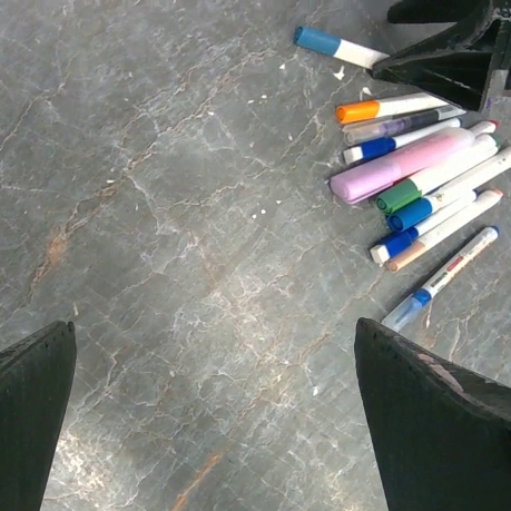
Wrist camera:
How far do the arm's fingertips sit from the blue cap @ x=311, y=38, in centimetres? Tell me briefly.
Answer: 25.6 centimeters from the fingertips.
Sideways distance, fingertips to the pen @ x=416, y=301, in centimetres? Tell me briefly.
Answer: For the pen @ x=416, y=301: 15.0 centimeters to the right.
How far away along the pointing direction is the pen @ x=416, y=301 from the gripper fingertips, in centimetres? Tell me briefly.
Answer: It's 12.6 centimeters.
